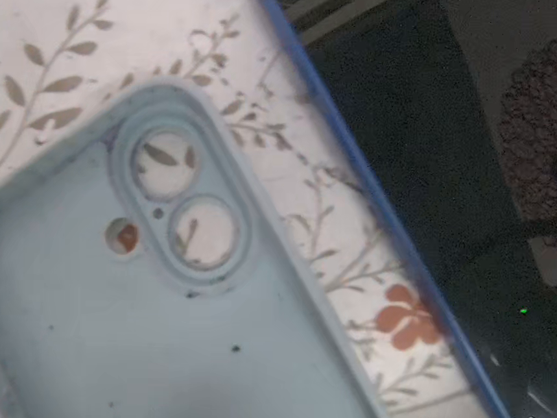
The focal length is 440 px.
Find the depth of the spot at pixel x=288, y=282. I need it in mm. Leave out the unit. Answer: 99
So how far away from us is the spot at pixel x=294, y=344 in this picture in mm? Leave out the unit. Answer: 98
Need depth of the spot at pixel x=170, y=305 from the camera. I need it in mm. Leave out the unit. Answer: 96
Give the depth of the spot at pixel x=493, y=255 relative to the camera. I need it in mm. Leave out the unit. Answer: 100
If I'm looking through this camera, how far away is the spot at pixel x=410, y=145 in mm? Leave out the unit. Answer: 101
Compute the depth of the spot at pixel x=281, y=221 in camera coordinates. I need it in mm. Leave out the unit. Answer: 101
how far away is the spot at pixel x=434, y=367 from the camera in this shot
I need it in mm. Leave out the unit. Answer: 101
